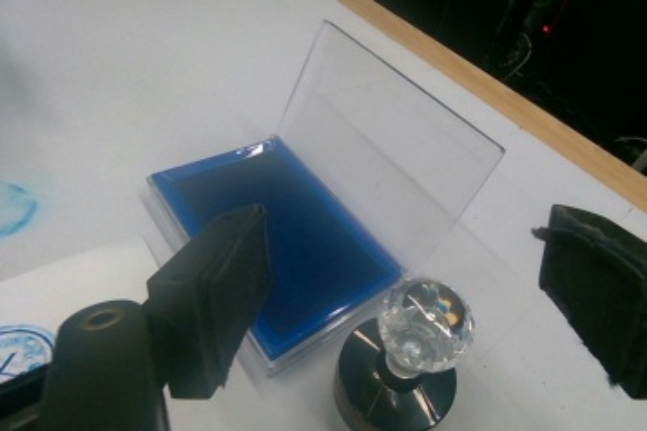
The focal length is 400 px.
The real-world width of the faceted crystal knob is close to 3 centimetres.
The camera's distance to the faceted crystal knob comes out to 13 centimetres.
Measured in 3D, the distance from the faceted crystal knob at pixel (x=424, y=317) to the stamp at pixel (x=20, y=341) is 17 centimetres.
